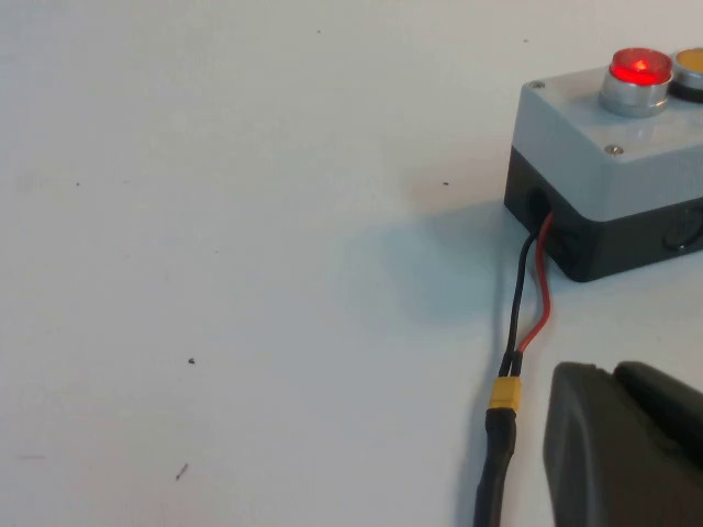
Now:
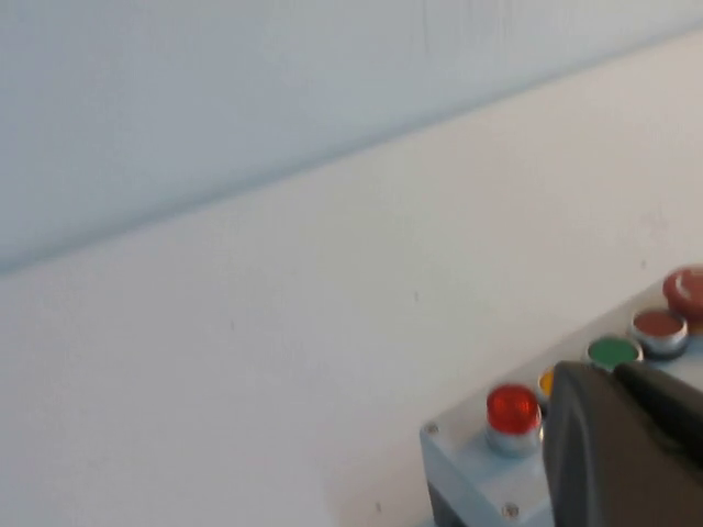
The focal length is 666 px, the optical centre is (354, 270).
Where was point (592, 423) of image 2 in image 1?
on the gripper
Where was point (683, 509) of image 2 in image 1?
on the gripper
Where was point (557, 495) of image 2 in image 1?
on the gripper
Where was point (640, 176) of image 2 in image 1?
out of view
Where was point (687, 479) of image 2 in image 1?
on the gripper
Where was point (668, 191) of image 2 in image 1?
out of view
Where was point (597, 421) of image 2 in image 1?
on the gripper
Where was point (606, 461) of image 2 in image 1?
on the gripper
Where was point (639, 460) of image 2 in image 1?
on the gripper
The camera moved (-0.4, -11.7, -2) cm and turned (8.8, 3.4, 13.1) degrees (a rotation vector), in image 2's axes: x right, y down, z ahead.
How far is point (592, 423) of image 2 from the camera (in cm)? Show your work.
In image 1: it moves with the camera, so can't triangulate
Depth by eye ≈ 9.3 cm
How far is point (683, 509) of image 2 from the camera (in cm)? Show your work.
In image 1: it moves with the camera, so can't triangulate
Depth by eye ≈ 7.2 cm
